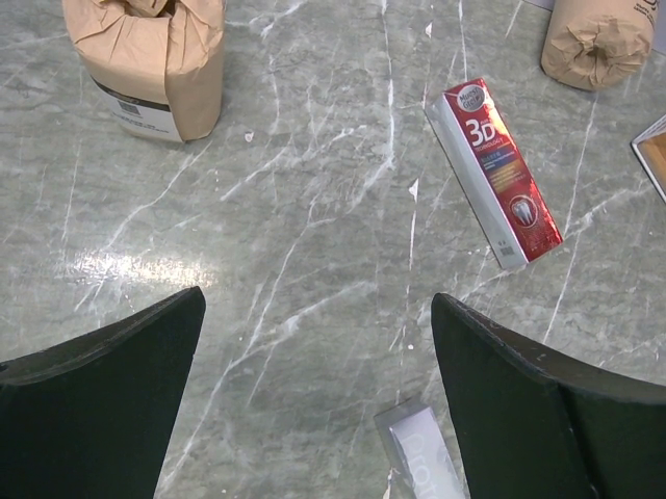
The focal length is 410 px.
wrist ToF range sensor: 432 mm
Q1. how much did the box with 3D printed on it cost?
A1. Can't tell from the photo.

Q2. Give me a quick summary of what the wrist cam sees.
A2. A gray marble-look surface seen from above between two dark gripper fingers, with brown paper packages, a red and white 3D-labeled box, a light-colored box near the bottom and part of an open box at the right edge.

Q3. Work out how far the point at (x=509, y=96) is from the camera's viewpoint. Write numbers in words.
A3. Nineteen inches.

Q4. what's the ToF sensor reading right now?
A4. 432 mm

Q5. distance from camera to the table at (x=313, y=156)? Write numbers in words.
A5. Sixteen inches.

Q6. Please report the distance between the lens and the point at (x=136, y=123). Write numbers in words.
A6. Thirteen inches.

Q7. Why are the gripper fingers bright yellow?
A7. They aren't yellow, they're dark gray/black.

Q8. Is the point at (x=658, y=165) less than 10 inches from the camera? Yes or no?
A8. No.

